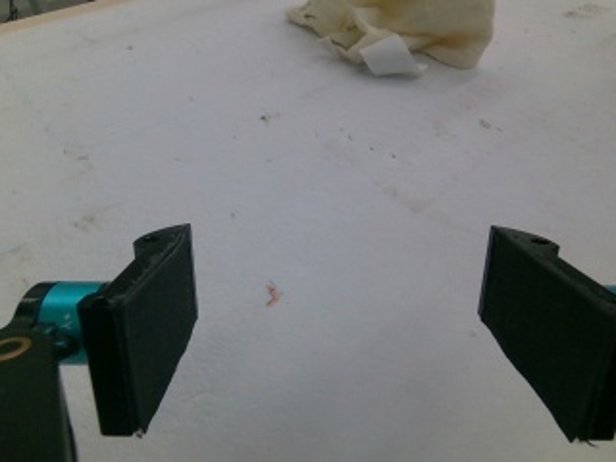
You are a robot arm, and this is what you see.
Input: How far do you reckon pixel (530,401) is from pixel (25,333), in cm?
Output: approx. 16.8 cm
Input: distance from camera to pixel (25,333), in cm?
Output: approx. 6.4 cm
Input: Straight-line distance, pixel (51,222) to pixel (193,97), in cm?
Output: approx. 13.3 cm
Input: Which is further off, pixel (553,116) or pixel (530,401)?
Output: pixel (553,116)
Input: Camera-to-pixel (324,326) range, in cm?
Output: approx. 17.9 cm
